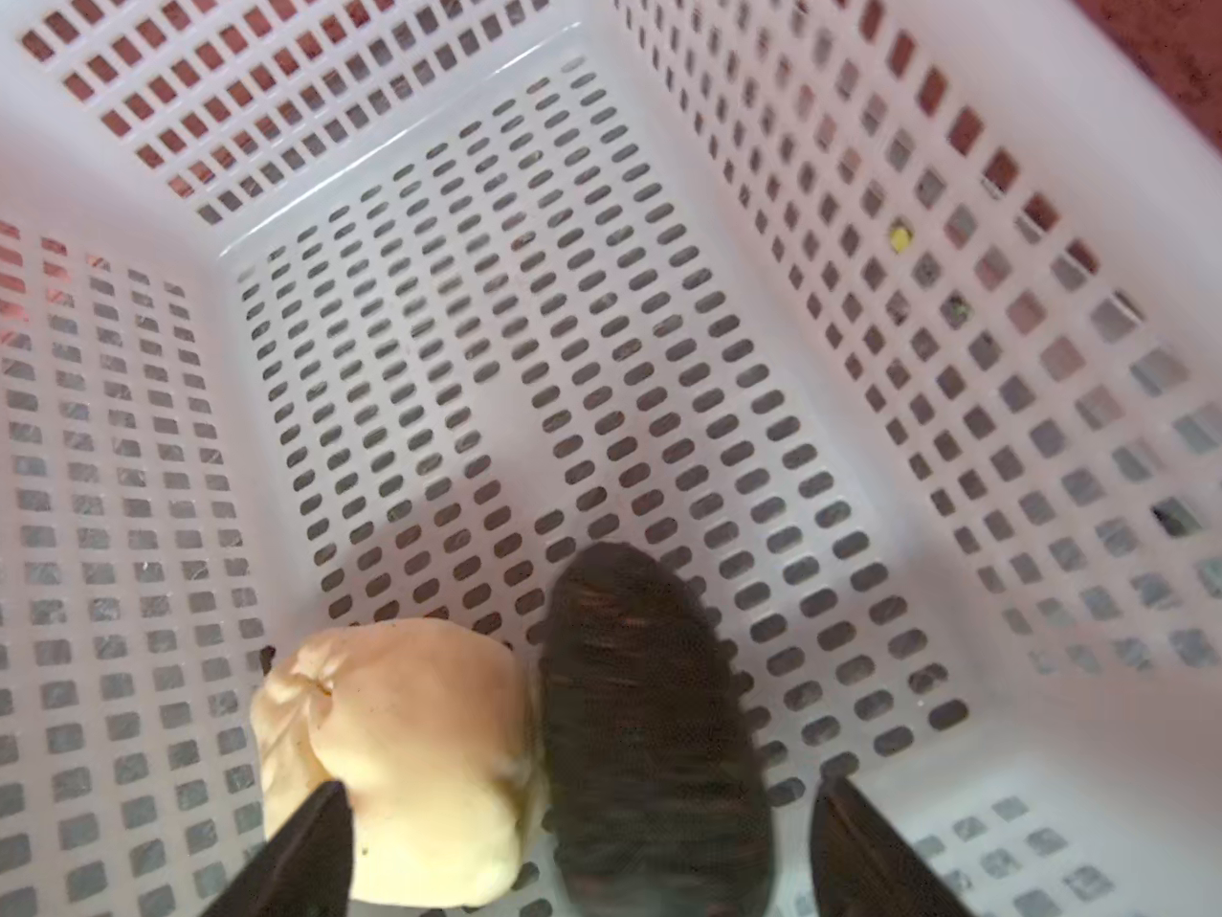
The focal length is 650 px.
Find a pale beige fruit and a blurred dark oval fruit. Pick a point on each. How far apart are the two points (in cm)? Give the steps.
Pale beige fruit: at (410, 747), depth ≈ 15.2 cm
Blurred dark oval fruit: at (650, 769), depth ≈ 13.7 cm
Offset in the image plane ≈ 5.5 cm
Depth offset = 15.2 - 13.7 = 1.5 cm
Straight-line distance = √(offset in the image plane² + depth offset²) = √(5.5² + 1.5²) = 5.7 cm
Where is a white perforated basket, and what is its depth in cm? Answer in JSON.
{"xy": [361, 91], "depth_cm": 25.2}
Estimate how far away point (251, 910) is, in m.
0.07
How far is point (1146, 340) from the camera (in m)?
0.10
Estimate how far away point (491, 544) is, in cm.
21.7
